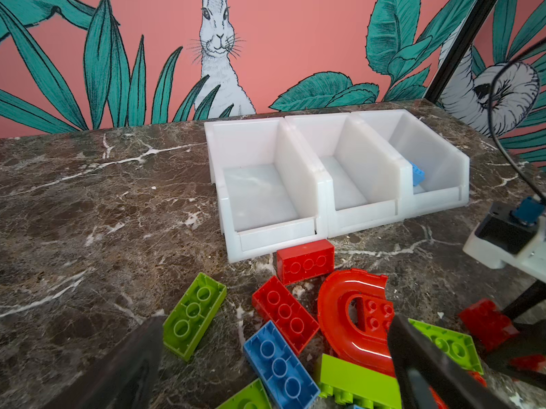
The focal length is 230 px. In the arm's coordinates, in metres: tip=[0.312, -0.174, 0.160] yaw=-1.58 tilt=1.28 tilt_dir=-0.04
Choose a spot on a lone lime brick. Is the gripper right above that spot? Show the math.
Lone lime brick: at (194, 311)
Where the gripper would land: (252, 392)
Error right in the picture ≈ -0.060 m
Error up in the picture ≈ 0.057 m
Picture right, in the arm's axes = (cos(yaw), sin(yaw)) = (cos(-1.58), sin(-1.58)) = (-0.009, -1.000)
Picture up, in the arm's axes = (-sin(yaw), cos(yaw)) = (1.000, -0.009)
Move = error right * picture right + error up * picture up = -0.060 * (-0.009, -1.000) + 0.057 * (1.000, -0.009) = (0.058, 0.059) m
New position = tip + move = (0.312, -0.174) + (0.058, 0.059) = (0.370, -0.115) m
Length of the move = sqrt(0.058^2 + 0.059^2) = 0.083 m
Lined up (within 0.02 m)? 0.083 >= 0.02, so no
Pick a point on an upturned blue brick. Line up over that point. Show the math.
Upturned blue brick: at (279, 365)
Where the gripper would land: (252, 392)
Error right in the picture ≈ 0.022 m
Error up in the picture ≈ 0.016 m
Picture right, in the arm's axes = (cos(yaw), sin(yaw)) = (cos(-1.58), sin(-1.58)) = (-0.009, -1.000)
Picture up, in the arm's axes = (-sin(yaw), cos(yaw)) = (1.000, -0.009)
Move = error right * picture right + error up * picture up = 0.022 * (-0.009, -1.000) + 0.016 * (1.000, -0.009) = (0.016, -0.022) m
New position = tip + move = (0.312, -0.174) + (0.016, -0.022) = (0.328, -0.196) m
Length of the move = sqrt(0.016^2 + (-0.022)^2) = 0.027 m
Lined up before moving (within 0.02 m)? 0.027 >= 0.02, so no
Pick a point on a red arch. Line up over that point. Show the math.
Red arch: at (345, 319)
Where the gripper would land: (252, 392)
Error right in the picture ≈ 0.089 m
Error up in the picture ≈ 0.053 m
Picture right, in the arm's axes = (cos(yaw), sin(yaw)) = (cos(-1.58), sin(-1.58)) = (-0.009, -1.000)
Picture up, in the arm's axes = (-sin(yaw), cos(yaw)) = (1.000, -0.009)
Move = error right * picture right + error up * picture up = 0.089 * (-0.009, -1.000) + 0.053 * (1.000, -0.009) = (0.052, -0.089) m
New position = tip + move = (0.312, -0.174) + (0.052, -0.089) = (0.364, -0.263) m
Length of the move = sqrt(0.052^2 + (-0.089)^2) = 0.103 m
Lined up before moving (within 0.02 m)? 0.103 >= 0.02, so no
